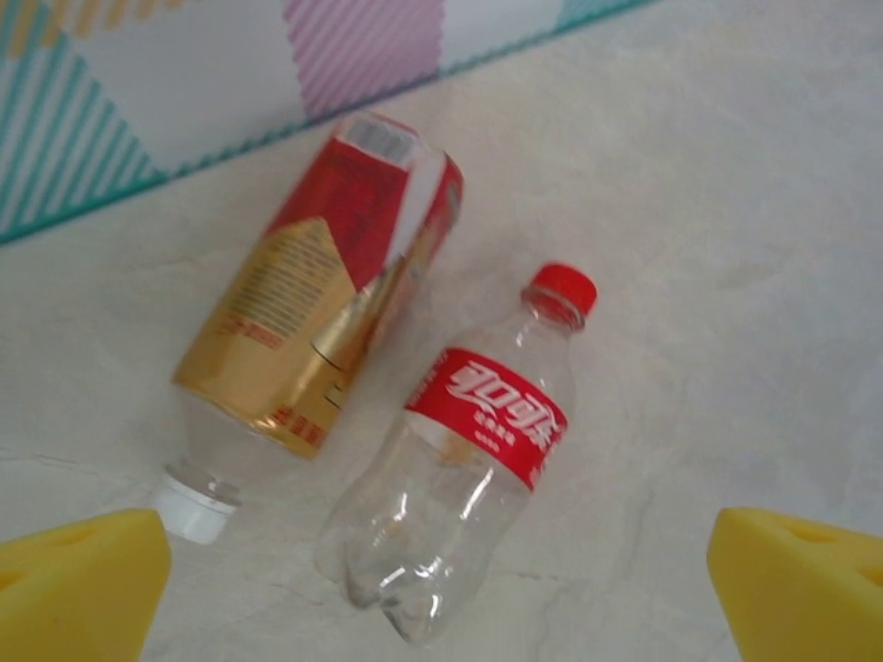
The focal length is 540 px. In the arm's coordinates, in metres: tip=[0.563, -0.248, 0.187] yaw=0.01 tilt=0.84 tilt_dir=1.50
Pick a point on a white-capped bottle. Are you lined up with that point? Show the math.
White-capped bottle: at (319, 352)
Spot straight below the gripper: (411, 543)
Gap right in the picture ≈ -0.034 m
Gap up in the picture ≈ 0.065 m
Picture right, in the arm's axes = (cos(yaw), sin(yaw)) = (cos(0.01), sin(0.01)) = (1.000, 0.010)
Picture up, in the arm's axes = (-sin(yaw), cos(yaw)) = (-0.010, 1.000)
Move = gap right × picture right + gap up × picture up = -0.034 × (1.000, 0.010) + 0.065 × (-0.010, 1.000) = (-0.035, 0.065) m
Goal = tip + move = (0.563, -0.248) + (-0.035, 0.065) = (0.528, -0.183) m
Distance to move = √((-0.035)² + 0.065²) = 0.074 m
Lined up (within 0.02 m)? 0.074 ≥ 0.02, so no
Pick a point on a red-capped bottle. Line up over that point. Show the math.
Red-capped bottle: at (462, 476)
Spot straight below the gripper: (411, 543)
Gap right in the picture ≈ 0.018 m
Gap up in the picture ≈ 0.023 m
Picture right, in the arm's axes = (cos(yaw), sin(yaw)) = (cos(0.01), sin(0.01)) = (1.000, 0.010)
Picture up, in the arm's axes = (-sin(yaw), cos(yaw)) = (-0.010, 1.000)
Move = gap right × picture right + gap up × picture up = 0.018 × (1.000, 0.010) + 0.023 × (-0.010, 1.000) = (0.018, 0.023) m
Goal = tip + move = (0.563, -0.248) + (0.018, 0.023) = (0.581, -0.225) m
Distance to move = √(0.018² + 0.023²) = 0.029 m
Already lined up (within 0.02 m)? 0.029 ≥ 0.02, so no
